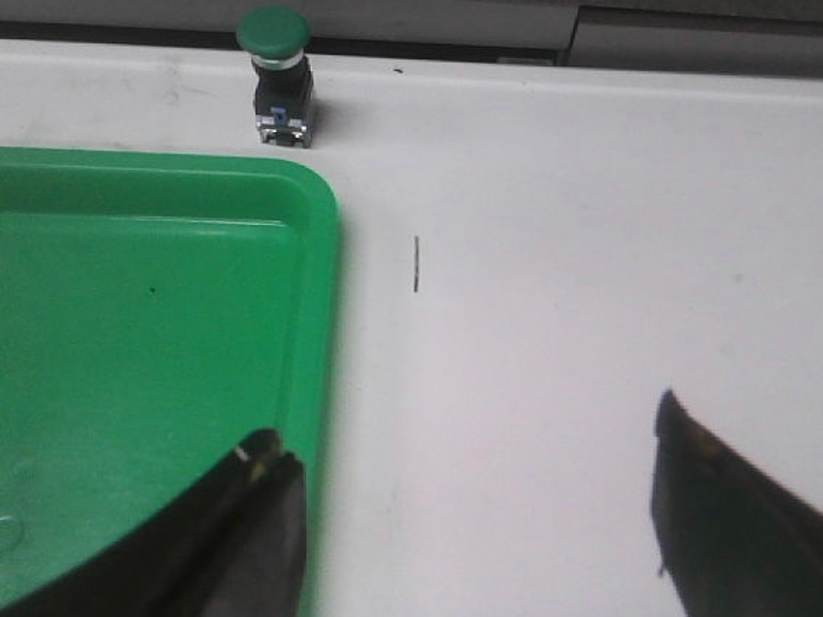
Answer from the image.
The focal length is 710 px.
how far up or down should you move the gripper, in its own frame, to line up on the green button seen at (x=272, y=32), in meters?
up by 0.060
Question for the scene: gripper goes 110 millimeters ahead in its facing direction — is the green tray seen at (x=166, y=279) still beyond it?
Yes
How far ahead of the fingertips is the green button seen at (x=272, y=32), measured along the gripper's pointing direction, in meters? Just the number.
0.303
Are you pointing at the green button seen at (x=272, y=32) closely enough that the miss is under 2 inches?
No
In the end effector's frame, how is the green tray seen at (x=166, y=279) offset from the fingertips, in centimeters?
left by 15.9, down by 6.0, forward by 25.3
